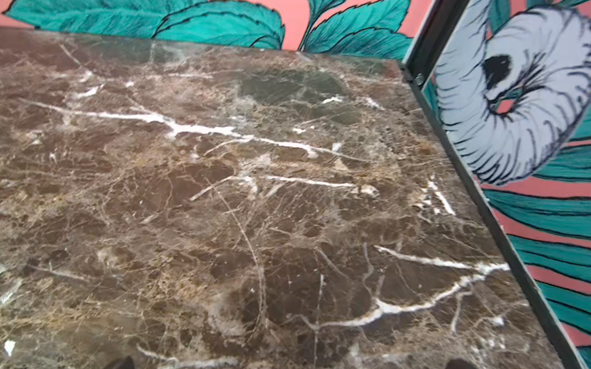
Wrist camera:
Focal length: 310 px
- distance from camera to the spot at pixel (175, 344)?
A: 7.2 inches B: 3.7 inches C: 14.1 inches
- A
- Taking depth into account, what's the distance between the spot at pixel (516, 38) and the spot at pixel (149, 249)?
A: 16.4 inches B: 26.2 inches
- A
- Would you say the spot at pixel (461, 15) lies more than 8 inches from where the camera is?
A: No B: Yes
- B
- Is it the spot at pixel (516, 38) or the spot at pixel (191, 279) that's closer to the camera?
A: the spot at pixel (191, 279) B: the spot at pixel (516, 38)
- A
- How far from the camera would you say the spot at pixel (149, 249) is?
A: 5.4 inches B: 8.5 inches
- B
- From the camera, how far is the spot at pixel (570, 143)?
A: 11.5 inches B: 46.5 inches C: 5.7 inches D: 23.1 inches
- A
- please estimate depth for the spot at pixel (510, 367)
A: 5.4 inches B: 13.0 inches C: 20.1 inches D: 8.4 inches
- D
